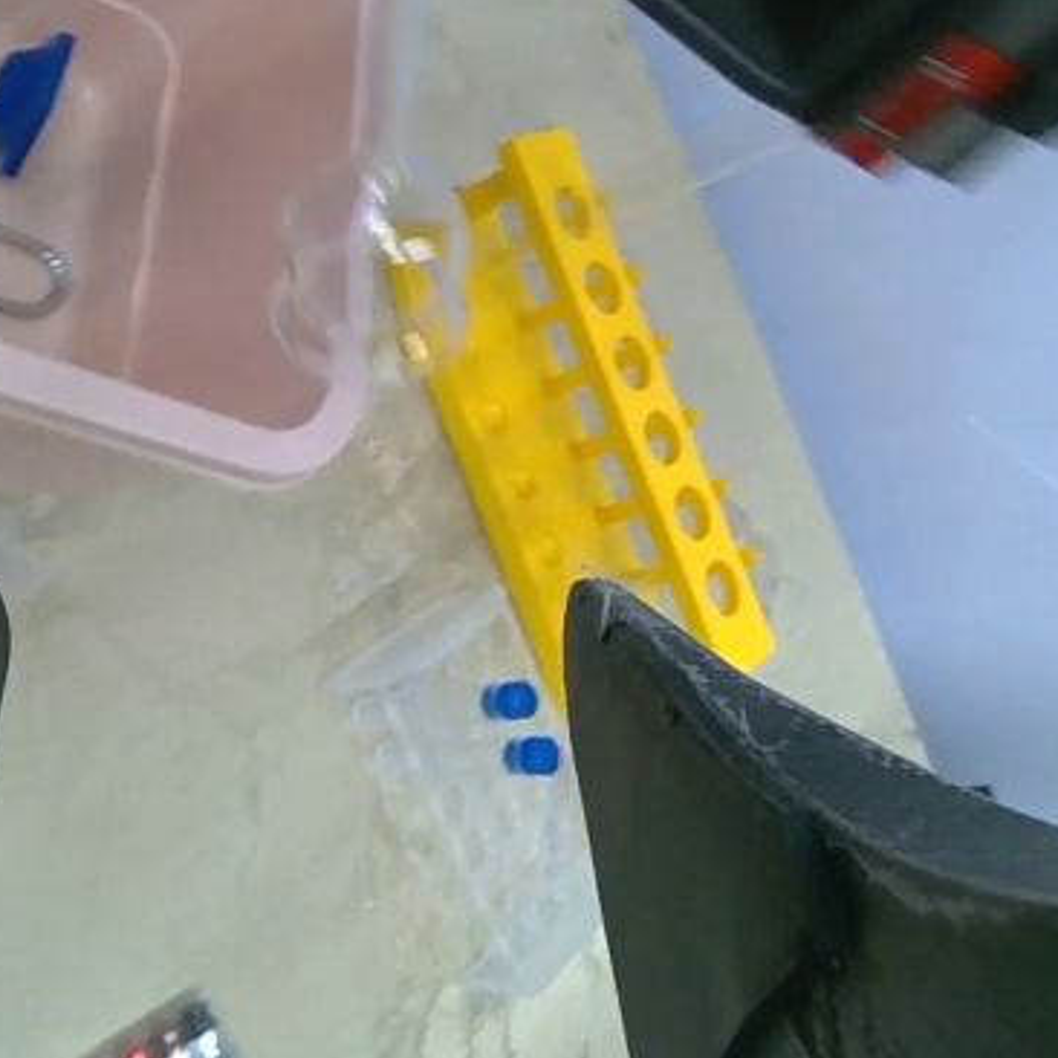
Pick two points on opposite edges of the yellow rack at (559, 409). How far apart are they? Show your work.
Actual size ≈ 9.6 cm
Edge pixels: (464, 471), (671, 389)
Size in pixels = √((671 - 464)² + (471 - 389)²) = 223 px
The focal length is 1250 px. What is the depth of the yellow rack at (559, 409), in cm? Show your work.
Distance = focal length · actual size / size in pixels = 1250 · 9.6 / 223 = 53.8 cm
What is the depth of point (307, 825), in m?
0.446
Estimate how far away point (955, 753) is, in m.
0.732
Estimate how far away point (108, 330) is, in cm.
42.0
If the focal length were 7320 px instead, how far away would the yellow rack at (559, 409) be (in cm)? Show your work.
Distance = focal length · actual size / size in pixels = 7320 · 9.6 / 223 = 315.1 cm
